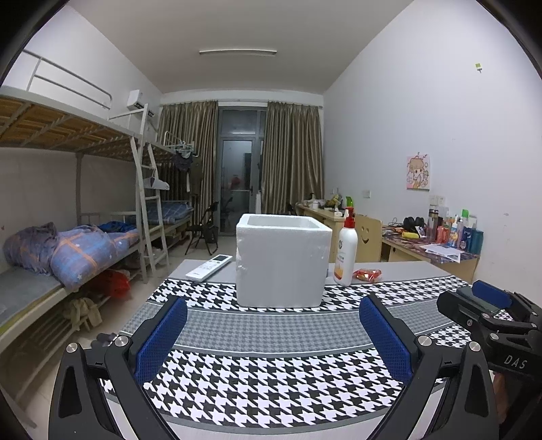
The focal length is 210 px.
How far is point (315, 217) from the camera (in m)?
2.826
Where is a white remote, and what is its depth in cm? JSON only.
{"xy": [202, 272], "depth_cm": 50.2}
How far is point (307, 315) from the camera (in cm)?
37.4
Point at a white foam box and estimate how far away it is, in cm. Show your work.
Pixel: (283, 253)
Opposite edges: (236, 259), (328, 263)
Size in the image = sqrt((328 - 236)**2 + (263 - 259)**2) = 92 px
Physical size ~ 17.2 cm
Distance = focal length * physical size / size in the image = 210 * 17.2 / 92 = 39.3 cm
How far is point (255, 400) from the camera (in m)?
0.184
